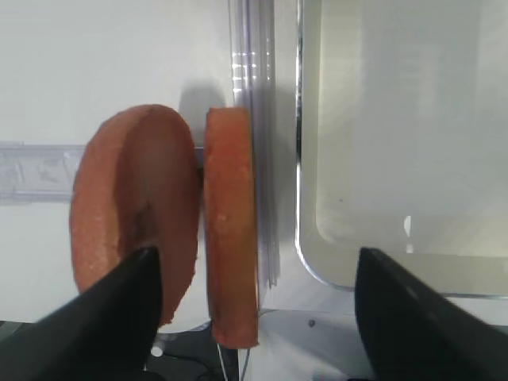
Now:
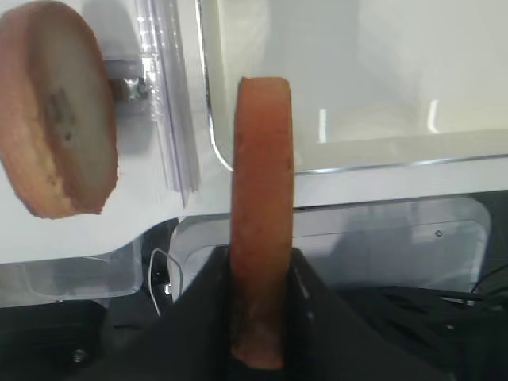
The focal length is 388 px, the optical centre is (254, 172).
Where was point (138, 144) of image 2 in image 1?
hidden
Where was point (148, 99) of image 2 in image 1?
hidden
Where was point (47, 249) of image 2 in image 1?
hidden
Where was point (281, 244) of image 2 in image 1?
moved
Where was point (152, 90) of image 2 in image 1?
hidden
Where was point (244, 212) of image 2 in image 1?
moved
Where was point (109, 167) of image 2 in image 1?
[186, 268]
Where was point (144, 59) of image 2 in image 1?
hidden
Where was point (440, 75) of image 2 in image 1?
out of view
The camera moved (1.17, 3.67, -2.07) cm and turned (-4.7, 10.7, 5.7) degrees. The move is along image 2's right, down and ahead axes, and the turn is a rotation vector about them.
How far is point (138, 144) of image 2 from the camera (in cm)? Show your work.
Same point in image 1: hidden, so can't triangulate
Depth ≈ 24.0 cm
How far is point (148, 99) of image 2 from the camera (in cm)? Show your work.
Same point in image 1: hidden, so can't triangulate
Depth ≈ 22.9 cm
